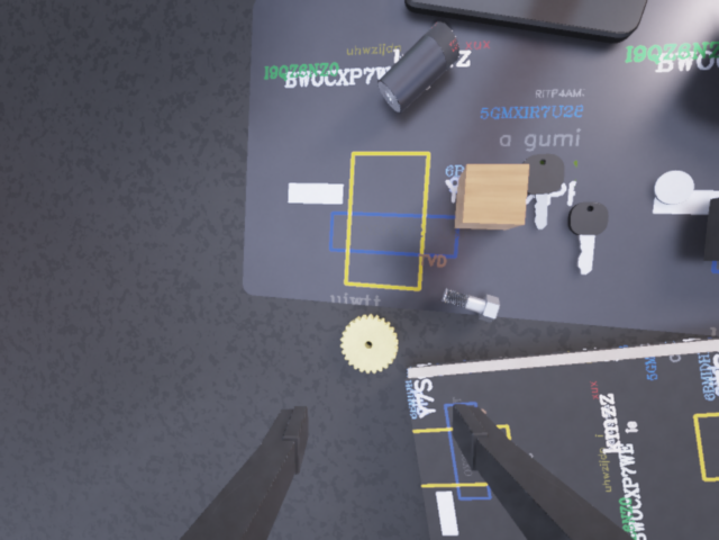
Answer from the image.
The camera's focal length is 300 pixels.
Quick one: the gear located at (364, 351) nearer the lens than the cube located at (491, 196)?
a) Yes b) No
b

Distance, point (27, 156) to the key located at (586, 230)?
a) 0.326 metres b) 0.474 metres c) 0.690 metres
b

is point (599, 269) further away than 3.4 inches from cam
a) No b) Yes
b

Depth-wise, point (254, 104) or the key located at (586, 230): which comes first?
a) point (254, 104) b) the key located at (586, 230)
b

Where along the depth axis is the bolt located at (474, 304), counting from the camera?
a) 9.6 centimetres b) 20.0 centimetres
b

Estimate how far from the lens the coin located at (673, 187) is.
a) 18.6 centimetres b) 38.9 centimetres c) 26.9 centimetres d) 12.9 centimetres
a

